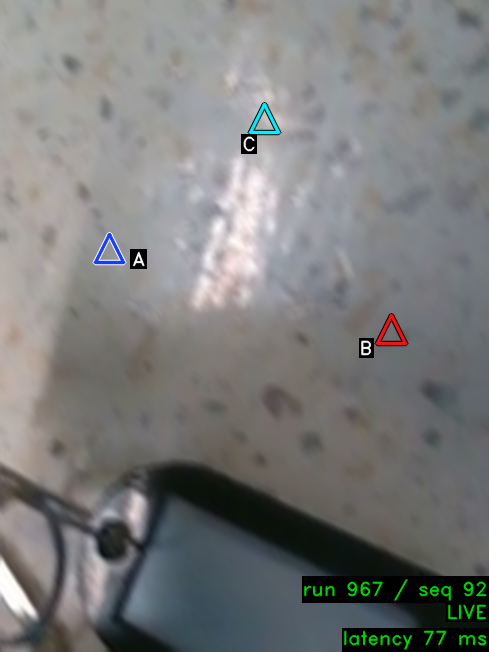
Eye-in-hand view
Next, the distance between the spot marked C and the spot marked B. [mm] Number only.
28
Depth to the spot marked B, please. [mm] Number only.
93
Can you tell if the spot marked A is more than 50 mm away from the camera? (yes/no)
yes
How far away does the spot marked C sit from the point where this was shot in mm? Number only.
105
